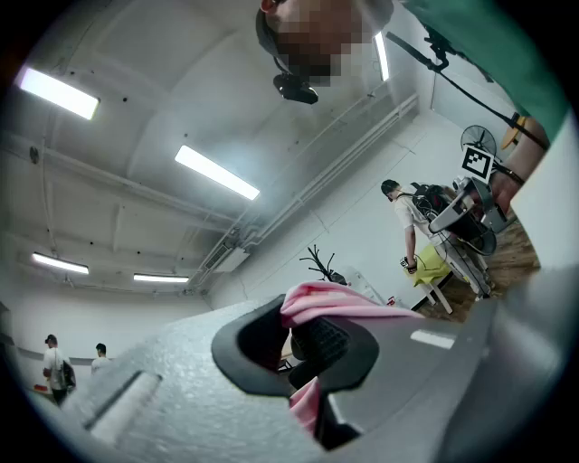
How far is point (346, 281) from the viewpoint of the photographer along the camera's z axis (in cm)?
210.6

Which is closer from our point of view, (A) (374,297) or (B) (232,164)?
(A) (374,297)

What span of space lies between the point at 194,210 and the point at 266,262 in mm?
2008

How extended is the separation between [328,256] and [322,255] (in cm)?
13.1

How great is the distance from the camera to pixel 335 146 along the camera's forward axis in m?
2.819

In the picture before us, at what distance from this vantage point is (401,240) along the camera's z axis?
195.9 cm

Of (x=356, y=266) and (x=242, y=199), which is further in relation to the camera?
(x=242, y=199)

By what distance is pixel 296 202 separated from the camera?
261.2cm

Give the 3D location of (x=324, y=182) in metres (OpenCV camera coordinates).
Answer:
(0.705, -0.916, 2.506)

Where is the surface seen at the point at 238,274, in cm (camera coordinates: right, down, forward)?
(-143.0, 130.4, 373.6)

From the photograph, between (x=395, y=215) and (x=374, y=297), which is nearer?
(x=374, y=297)

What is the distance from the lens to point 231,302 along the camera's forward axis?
366.1 cm

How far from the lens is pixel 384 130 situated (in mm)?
2042

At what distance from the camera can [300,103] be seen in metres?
1.929

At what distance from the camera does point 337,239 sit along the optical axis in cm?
256.9

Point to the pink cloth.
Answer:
[336,304]

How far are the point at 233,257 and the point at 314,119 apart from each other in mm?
3585

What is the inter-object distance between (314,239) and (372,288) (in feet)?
4.739
